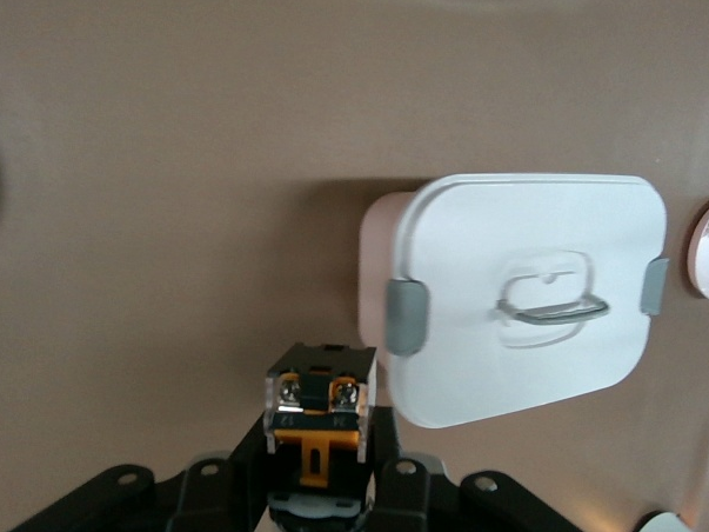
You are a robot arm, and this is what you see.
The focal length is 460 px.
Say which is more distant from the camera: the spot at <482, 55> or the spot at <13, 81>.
the spot at <482, 55>
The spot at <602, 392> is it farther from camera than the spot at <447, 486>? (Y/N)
Y
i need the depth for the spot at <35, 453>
around 0.438 m
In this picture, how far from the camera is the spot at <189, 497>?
around 0.098 m
